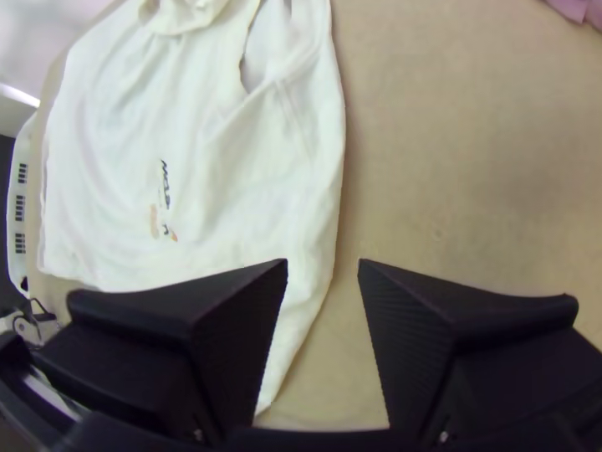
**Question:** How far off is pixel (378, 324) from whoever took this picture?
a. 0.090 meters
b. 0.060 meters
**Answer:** a

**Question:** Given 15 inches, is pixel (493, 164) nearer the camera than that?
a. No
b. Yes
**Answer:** b

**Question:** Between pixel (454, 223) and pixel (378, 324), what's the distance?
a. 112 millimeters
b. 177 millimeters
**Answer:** a

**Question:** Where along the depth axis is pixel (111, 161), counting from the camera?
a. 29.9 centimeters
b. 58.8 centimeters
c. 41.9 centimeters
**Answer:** a

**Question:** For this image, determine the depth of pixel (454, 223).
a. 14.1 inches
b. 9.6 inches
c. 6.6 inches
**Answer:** c

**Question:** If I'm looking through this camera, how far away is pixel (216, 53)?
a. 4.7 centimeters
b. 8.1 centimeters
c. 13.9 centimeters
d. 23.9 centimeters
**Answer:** d

